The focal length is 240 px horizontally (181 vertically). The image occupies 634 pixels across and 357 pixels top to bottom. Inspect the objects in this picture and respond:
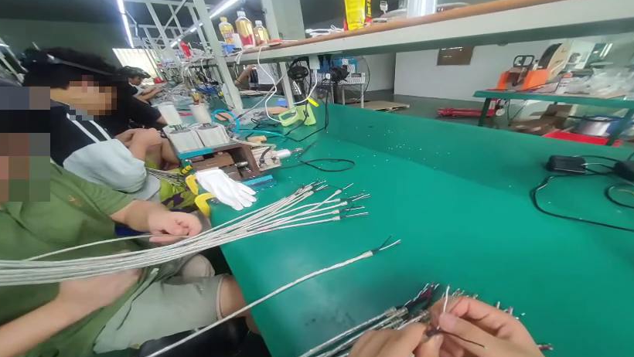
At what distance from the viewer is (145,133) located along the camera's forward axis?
1.159 metres

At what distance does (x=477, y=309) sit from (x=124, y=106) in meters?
1.508

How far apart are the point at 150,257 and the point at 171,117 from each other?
0.357 metres

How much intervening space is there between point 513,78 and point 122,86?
8.908ft

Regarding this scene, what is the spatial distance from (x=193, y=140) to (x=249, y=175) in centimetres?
16.7

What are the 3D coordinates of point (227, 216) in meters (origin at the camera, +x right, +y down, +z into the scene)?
(-0.185, 0.107, 0.569)

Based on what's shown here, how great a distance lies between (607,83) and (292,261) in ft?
9.147

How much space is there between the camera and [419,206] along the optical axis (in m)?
0.497

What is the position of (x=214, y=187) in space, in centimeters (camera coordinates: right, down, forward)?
(-21.8, 2.6, 58.9)

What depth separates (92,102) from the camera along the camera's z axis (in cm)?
95.0

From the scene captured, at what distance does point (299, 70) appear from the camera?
201.7 centimetres

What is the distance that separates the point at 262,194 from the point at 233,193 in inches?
2.48

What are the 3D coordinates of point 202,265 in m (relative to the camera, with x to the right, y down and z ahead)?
(-0.364, 0.381, 0.892)

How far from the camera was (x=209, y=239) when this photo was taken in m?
0.485

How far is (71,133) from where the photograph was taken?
0.894m

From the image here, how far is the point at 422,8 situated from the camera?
389 millimetres

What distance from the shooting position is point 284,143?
3.429 feet

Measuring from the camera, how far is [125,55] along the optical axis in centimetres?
676.5
